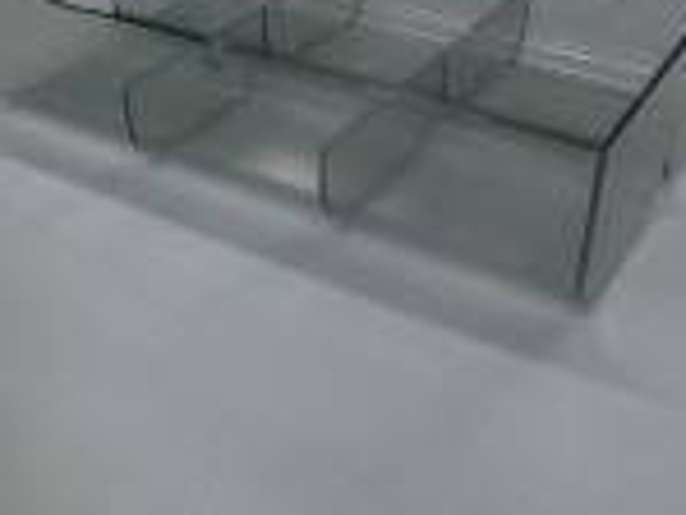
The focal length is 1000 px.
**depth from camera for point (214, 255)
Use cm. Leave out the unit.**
23.2

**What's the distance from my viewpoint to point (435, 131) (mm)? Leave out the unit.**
197

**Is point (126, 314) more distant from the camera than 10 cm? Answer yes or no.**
Yes

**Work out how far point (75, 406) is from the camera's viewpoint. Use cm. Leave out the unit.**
19.3

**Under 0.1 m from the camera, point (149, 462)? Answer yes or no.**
No

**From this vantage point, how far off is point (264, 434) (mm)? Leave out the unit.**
188

